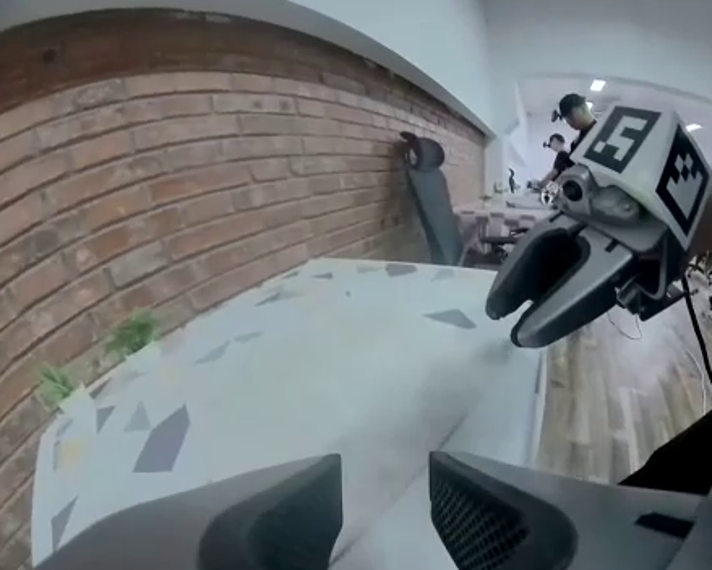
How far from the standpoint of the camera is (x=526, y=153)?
3.10m

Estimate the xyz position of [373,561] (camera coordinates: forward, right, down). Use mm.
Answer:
(85, 5, 155)

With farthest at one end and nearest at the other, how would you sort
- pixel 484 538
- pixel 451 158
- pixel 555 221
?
1. pixel 451 158
2. pixel 555 221
3. pixel 484 538

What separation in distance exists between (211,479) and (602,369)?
5.883ft

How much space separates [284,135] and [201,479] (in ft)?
2.42

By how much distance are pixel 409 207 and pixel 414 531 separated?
1223mm

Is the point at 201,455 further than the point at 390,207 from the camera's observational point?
No

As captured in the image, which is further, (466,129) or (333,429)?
(466,129)

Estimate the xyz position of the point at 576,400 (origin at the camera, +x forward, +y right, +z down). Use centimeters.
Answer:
(84.6, 111.2, 53.6)

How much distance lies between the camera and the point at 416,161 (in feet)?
3.14

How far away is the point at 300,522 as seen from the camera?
5.4cm

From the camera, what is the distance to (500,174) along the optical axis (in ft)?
7.64

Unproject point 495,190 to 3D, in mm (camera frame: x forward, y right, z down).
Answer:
(1882, 1150, -849)

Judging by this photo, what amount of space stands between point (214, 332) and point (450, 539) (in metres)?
0.47

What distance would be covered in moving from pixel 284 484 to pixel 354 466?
117 millimetres

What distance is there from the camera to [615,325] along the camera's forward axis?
126.5 cm

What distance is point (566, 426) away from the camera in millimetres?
742

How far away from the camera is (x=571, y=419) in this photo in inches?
30.07

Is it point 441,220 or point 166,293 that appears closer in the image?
point 166,293

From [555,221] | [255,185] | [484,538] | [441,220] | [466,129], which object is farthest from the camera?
[466,129]

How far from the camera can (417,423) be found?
0.575 ft

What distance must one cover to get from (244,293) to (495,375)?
0.57 meters

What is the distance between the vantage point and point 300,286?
21.94 inches
